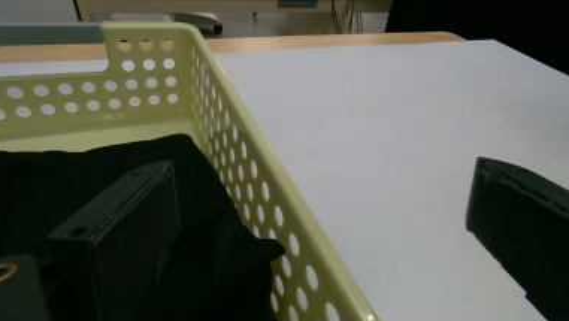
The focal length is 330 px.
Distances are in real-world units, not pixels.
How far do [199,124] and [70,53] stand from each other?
265 mm

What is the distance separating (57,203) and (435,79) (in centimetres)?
44.2

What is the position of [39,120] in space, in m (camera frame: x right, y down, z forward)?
(-0.185, -0.031, 0.245)

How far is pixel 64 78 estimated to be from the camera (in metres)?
0.236

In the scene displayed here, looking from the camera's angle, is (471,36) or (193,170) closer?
(193,170)

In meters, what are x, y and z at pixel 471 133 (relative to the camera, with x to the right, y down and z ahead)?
(0.200, -0.029, 0.343)

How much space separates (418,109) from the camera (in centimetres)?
36.9

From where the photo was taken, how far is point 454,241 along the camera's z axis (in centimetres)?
22.9

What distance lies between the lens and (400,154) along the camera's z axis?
29.9 centimetres

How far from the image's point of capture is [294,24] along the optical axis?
79.46 inches

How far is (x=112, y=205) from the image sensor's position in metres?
0.068

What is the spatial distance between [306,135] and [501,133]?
0.736ft

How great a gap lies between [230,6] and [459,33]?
0.944 metres

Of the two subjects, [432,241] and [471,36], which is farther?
[471,36]

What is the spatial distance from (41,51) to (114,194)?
43.9 cm

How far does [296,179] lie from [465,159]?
172 mm

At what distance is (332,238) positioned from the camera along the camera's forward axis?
218 millimetres

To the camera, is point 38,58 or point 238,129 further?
point 38,58

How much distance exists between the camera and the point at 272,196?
5.73 inches

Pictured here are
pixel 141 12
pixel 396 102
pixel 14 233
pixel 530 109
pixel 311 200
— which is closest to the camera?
pixel 14 233

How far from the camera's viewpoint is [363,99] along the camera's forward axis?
1.216 feet

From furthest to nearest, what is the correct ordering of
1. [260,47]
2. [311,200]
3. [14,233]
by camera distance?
[260,47] > [311,200] > [14,233]

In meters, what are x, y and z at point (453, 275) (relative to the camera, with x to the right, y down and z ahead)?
(0.109, 0.074, 0.208)
